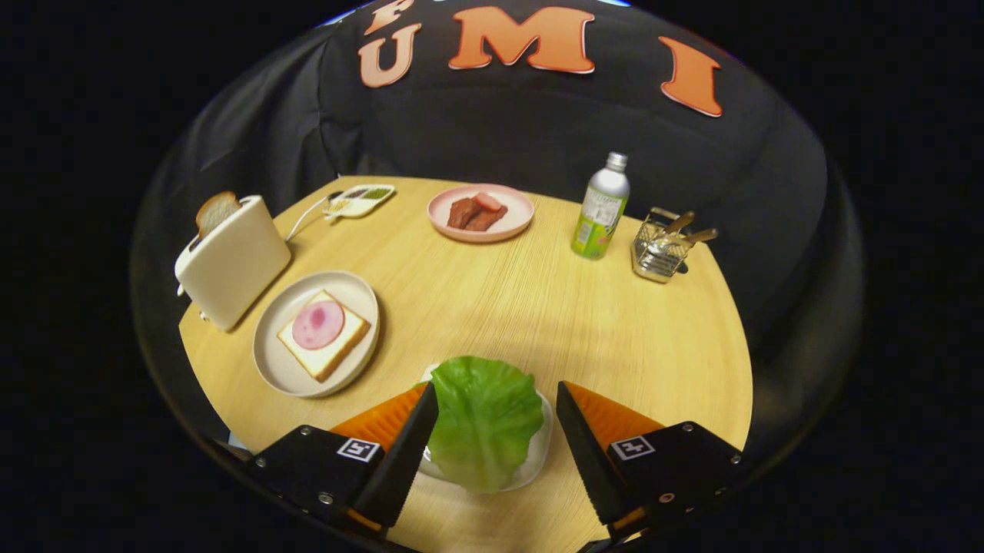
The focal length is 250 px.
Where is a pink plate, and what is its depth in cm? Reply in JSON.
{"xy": [507, 227], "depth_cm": 43.0}
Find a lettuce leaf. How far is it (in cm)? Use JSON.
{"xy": [490, 415], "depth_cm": 18.3}
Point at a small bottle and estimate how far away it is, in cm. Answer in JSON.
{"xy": [606, 197], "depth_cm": 29.5}
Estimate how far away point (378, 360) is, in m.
0.25
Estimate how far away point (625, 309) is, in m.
0.31
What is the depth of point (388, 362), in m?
0.25
